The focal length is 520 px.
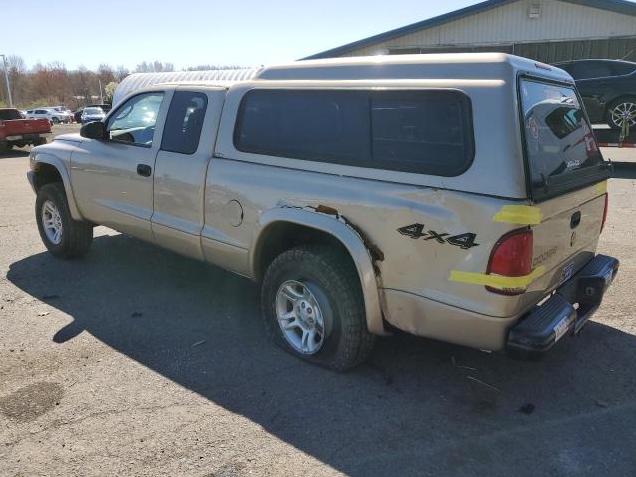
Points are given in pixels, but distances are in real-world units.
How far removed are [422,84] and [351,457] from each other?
2.04m

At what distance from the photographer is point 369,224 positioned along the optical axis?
9.86 ft

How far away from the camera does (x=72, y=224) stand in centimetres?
553

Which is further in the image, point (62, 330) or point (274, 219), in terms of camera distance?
point (62, 330)

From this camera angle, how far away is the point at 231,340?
3946mm

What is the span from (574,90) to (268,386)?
298 centimetres

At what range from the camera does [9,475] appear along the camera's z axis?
254 centimetres

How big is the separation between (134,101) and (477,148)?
3422 mm

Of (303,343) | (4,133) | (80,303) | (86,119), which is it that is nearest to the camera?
(303,343)

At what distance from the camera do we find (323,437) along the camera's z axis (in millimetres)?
2821

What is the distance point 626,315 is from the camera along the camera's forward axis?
4.29m

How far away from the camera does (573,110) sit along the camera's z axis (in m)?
3.55

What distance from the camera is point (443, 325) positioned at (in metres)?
2.85

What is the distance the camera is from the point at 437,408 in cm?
308

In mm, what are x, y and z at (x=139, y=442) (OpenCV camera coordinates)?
(-955, 1091, 2780)

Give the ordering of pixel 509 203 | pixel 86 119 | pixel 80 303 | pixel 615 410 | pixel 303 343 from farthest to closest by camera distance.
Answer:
pixel 86 119 > pixel 80 303 > pixel 303 343 > pixel 615 410 > pixel 509 203

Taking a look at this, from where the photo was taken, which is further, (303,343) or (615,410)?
(303,343)

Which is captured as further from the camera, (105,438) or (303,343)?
(303,343)

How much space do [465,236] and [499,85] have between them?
0.79 meters

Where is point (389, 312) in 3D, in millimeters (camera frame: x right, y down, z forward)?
(422, 436, 3065)

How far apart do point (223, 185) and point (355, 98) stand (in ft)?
3.95

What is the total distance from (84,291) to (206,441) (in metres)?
2.73

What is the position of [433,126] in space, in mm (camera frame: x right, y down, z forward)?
(638, -619, 2870)
